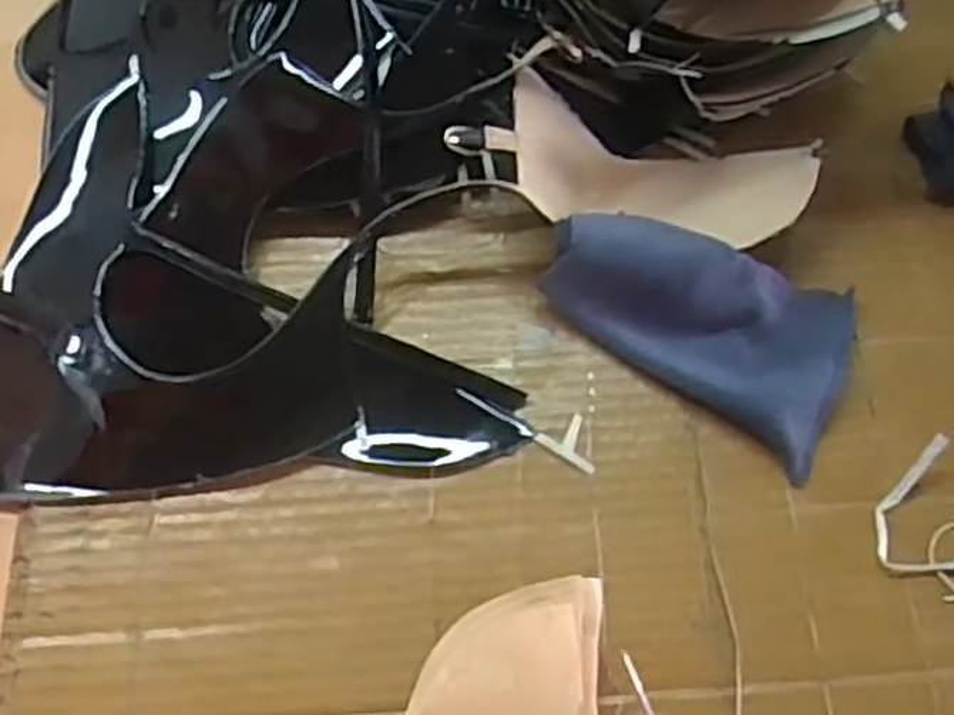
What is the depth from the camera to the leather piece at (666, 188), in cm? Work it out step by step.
Opposite edges: (513, 127), (809, 202)
True size across the line of sight ≈ 14.5 cm
Size in the image = √((809 - 513)² + (202 - 127)²) = 305 px
Focal length ≈ 940 px
Depth = focal length · true size / size in the image = 940 · 14.5 / 305 = 44.7 cm
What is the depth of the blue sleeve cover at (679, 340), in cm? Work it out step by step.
Opposite edges: (540, 282), (841, 393)
True size across the line of sight ≈ 14.4 cm
Size in the image = √((841 - 540)² + (393 - 282)²) = 321 px
Depth = focal length · true size / size in the image = 940 · 14.4 / 321 = 42.2 cm
